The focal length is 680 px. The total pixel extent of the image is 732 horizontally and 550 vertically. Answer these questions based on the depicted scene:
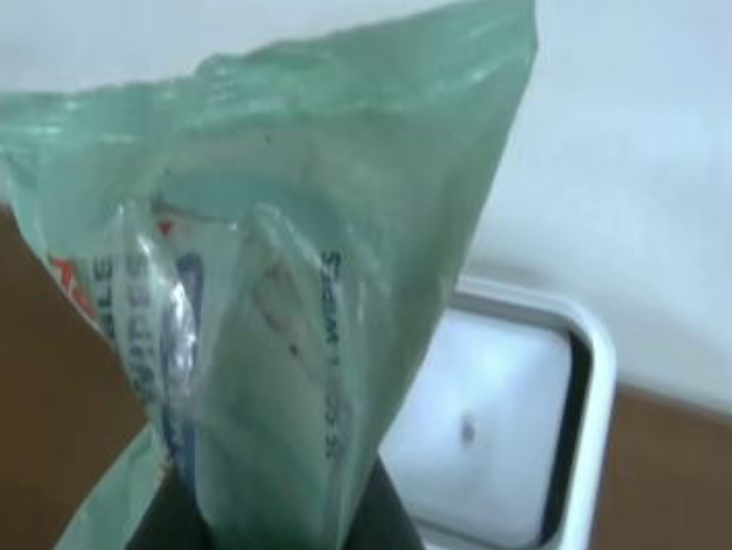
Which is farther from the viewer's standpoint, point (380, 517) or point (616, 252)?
point (616, 252)

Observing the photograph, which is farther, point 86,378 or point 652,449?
point 86,378

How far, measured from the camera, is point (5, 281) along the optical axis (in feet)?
1.274

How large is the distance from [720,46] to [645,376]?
16.5 centimetres

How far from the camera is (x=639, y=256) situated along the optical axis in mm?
276

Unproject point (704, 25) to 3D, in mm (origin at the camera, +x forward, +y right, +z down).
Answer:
(202, 94, -71)

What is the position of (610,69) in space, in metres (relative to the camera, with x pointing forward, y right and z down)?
(0.221, 0.076, -0.065)

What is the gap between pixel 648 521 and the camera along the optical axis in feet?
0.954

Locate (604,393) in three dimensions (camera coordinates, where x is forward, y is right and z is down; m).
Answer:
(0.240, 0.077, 0.039)

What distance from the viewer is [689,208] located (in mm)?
252

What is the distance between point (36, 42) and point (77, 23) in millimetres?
36

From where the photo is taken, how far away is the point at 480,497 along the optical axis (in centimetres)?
23.2

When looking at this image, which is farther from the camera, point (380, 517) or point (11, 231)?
point (11, 231)

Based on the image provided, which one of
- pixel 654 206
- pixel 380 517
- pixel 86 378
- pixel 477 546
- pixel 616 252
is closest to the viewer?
pixel 380 517

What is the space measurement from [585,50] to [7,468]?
311mm

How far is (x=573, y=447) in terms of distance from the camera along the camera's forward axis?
235mm

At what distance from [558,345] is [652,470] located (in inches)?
3.79

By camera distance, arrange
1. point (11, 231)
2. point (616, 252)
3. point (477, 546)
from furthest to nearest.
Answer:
1. point (11, 231)
2. point (616, 252)
3. point (477, 546)

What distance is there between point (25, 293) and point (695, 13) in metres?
0.358

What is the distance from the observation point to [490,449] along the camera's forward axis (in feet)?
0.782

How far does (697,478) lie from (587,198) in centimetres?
12.8

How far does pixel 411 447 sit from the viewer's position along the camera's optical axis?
24.2cm

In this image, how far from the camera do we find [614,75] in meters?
0.223
